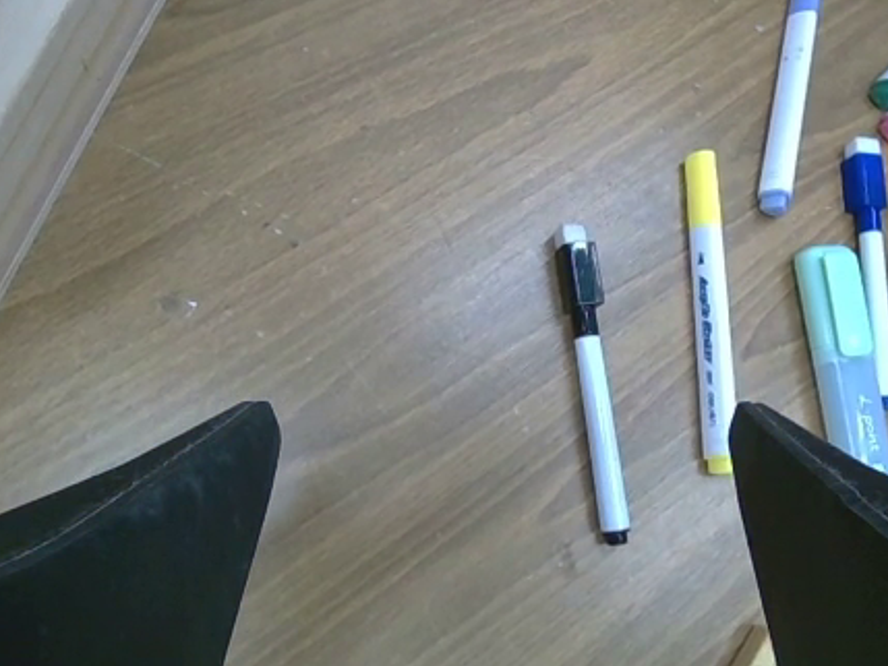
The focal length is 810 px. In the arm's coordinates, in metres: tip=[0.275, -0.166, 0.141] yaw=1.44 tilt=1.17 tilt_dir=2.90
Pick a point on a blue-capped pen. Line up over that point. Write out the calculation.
Blue-capped pen: at (864, 160)
Spot straight below the gripper: (421, 481)
Error right in the picture ≈ 0.173 m
Error up in the picture ≈ 0.130 m
Picture right, in the arm's axes = (cos(yaw), sin(yaw)) = (cos(1.44), sin(1.44)) = (0.130, 0.991)
Picture up, in the arm's axes = (-sin(yaw), cos(yaw)) = (-0.991, 0.130)
Move = error right × picture right + error up × picture up = 0.173 × (0.130, 0.991) + 0.130 × (-0.991, 0.130) = (-0.106, 0.188) m
Goal = tip + move = (0.275, -0.166) + (-0.106, 0.188) = (0.169, 0.022) m
Length of the move = √((-0.106)² + 0.188²) = 0.216 m
Lined up before moving (within 0.02 m)? 0.216 ≥ 0.02, so no
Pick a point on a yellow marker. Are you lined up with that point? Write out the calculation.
Yellow marker: at (702, 166)
Spot straight below the gripper: (421, 481)
Error right in the picture ≈ 0.102 m
Error up in the picture ≈ 0.119 m
Picture right, in the arm's axes = (cos(yaw), sin(yaw)) = (cos(1.44), sin(1.44)) = (0.130, 0.991)
Picture up, in the arm's axes = (-sin(yaw), cos(yaw)) = (-0.991, 0.130)
Move = error right × picture right + error up × picture up = 0.102 × (0.130, 0.991) + 0.119 × (-0.991, 0.130) = (-0.105, 0.117) m
Goal = tip + move = (0.275, -0.166) + (-0.105, 0.117) = (0.170, -0.049) m
Length of the move = √((-0.105)² + 0.117²) = 0.157 m
Lined up (within 0.02 m)? 0.157 ≥ 0.02, so no
